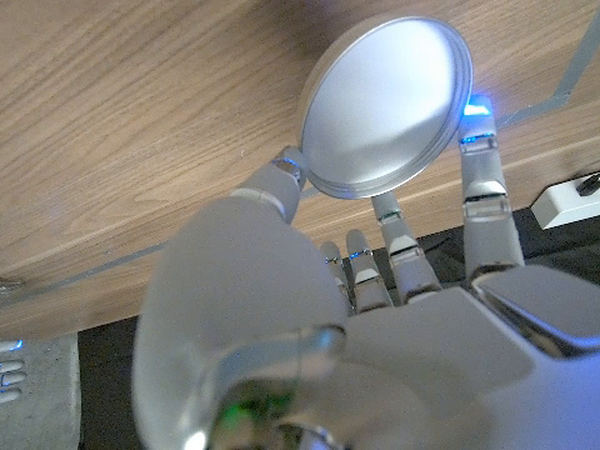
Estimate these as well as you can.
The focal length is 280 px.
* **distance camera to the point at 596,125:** 13.9 inches
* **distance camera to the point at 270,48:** 8.5 inches
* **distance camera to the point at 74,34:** 7.5 inches
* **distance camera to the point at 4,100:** 8.6 inches
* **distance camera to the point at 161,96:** 9.3 inches
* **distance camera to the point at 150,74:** 8.6 inches
